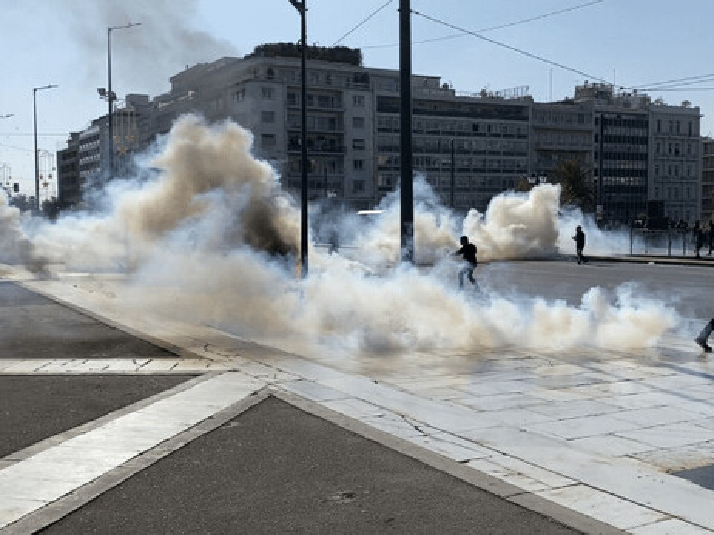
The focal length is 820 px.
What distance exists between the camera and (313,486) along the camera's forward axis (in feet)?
18.6

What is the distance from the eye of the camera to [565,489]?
5.54m

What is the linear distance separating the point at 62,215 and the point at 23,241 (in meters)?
13.7

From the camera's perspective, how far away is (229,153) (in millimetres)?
17062

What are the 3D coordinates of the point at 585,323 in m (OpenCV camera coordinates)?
(3.45, 0.84, 12.33)

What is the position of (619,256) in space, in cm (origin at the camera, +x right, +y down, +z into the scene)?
(1210, -50, 3759)

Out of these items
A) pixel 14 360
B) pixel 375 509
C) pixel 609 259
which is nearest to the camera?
pixel 375 509

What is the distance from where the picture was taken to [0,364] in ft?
35.6

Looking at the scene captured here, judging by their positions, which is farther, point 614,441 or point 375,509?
point 614,441

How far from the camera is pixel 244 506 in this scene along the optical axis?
5.26 metres

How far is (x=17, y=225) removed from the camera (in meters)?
41.2

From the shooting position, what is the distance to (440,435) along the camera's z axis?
7.01 metres

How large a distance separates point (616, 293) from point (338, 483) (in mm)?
14927

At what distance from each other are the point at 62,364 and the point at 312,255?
902cm

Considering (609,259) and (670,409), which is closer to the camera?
(670,409)

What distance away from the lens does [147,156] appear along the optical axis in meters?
20.2

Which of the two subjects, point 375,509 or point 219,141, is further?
point 219,141

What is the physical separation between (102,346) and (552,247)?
103ft

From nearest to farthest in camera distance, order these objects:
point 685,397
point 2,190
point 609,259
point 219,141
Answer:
point 685,397 → point 219,141 → point 609,259 → point 2,190

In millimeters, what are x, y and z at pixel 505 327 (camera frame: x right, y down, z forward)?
(2247, 912, 12399)

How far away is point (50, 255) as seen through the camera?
35.9 m

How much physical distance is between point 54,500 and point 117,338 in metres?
7.99

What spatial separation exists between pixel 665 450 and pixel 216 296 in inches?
440
